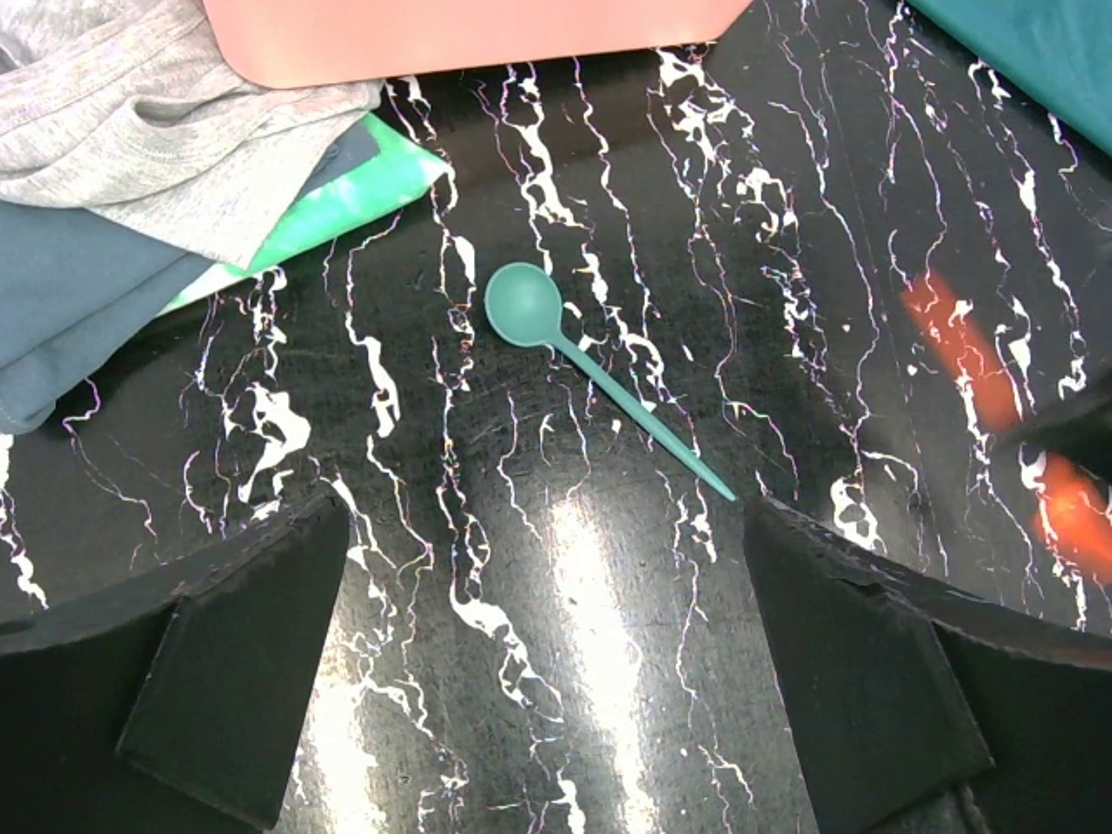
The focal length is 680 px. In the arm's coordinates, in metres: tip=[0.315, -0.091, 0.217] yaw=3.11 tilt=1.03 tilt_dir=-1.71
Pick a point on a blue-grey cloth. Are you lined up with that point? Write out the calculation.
Blue-grey cloth: at (87, 278)
Going straight down, the gripper lands at: (479, 521)
Offset right in the image ≈ -0.177 m
Offset up in the image ≈ 0.101 m
Image right, in the arm's axes = (cos(yaw), sin(yaw)) = (cos(3.11), sin(3.11)) = (-1.000, 0.032)
Image up, in the arm's axes = (-sin(yaw), cos(yaw)) = (-0.032, -1.000)
Move = offset right × image right + offset up × image up = -0.177 × (-1.000, 0.032) + 0.101 × (-0.032, -1.000) = (0.174, -0.107) m
New position = tip + move = (0.315, -0.091) + (0.174, -0.107) = (0.489, -0.198) m
Distance to move = √(0.174² + (-0.107)²) = 0.204 m
Lined up (within 0.02 m)? 0.204 ≥ 0.02, so no
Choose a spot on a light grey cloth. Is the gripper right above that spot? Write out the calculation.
Light grey cloth: at (129, 122)
Going straight down, the gripper lands at: (479, 521)
Offset right in the image ≈ -0.151 m
Offset up in the image ≈ 0.155 m
Image right, in the arm's axes = (cos(yaw), sin(yaw)) = (cos(3.11), sin(3.11)) = (-1.000, 0.032)
Image up, in the arm's axes = (-sin(yaw), cos(yaw)) = (-0.032, -1.000)
Move = offset right × image right + offset up × image up = -0.151 × (-1.000, 0.032) + 0.155 × (-0.032, -1.000) = (0.146, -0.160) m
New position = tip + move = (0.315, -0.091) + (0.146, -0.160) = (0.461, -0.251) m
Distance to move = √(0.146² + (-0.160)²) = 0.217 m
Lined up (within 0.02 m)? 0.217 ≥ 0.02, so no
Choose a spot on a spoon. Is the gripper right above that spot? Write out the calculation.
Spoon: at (523, 294)
Going straight down, the gripper lands at: (479, 521)
Offset right in the image ≈ 0.018 m
Offset up in the image ≈ 0.118 m
Image right, in the arm's axes = (cos(yaw), sin(yaw)) = (cos(3.11), sin(3.11)) = (-1.000, 0.032)
Image up, in the arm's axes = (-sin(yaw), cos(yaw)) = (-0.032, -1.000)
Move = offset right × image right + offset up × image up = 0.018 × (-1.000, 0.032) + 0.118 × (-0.032, -1.000) = (-0.022, -0.117) m
New position = tip + move = (0.315, -0.091) + (-0.022, -0.117) = (0.293, -0.208) m
Distance to move = √((-0.022)² + (-0.117)²) = 0.119 m
Lined up (within 0.02 m)? 0.119 ≥ 0.02, so no
